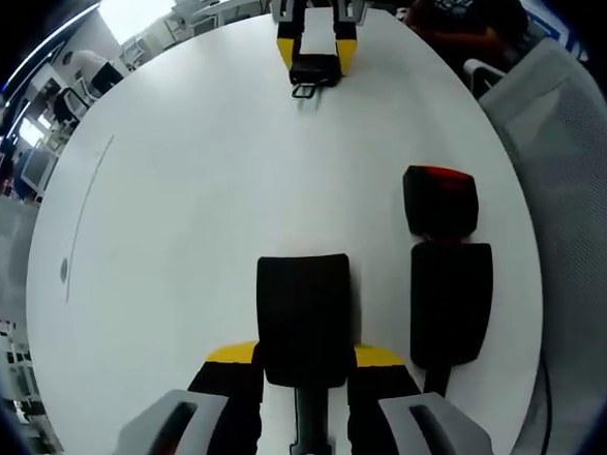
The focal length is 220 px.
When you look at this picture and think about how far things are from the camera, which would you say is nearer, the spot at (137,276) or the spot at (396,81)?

The spot at (137,276)

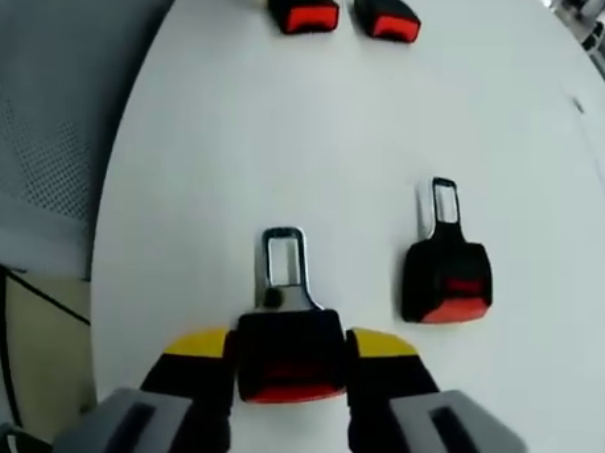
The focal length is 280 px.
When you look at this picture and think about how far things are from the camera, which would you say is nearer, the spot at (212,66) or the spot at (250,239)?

The spot at (250,239)

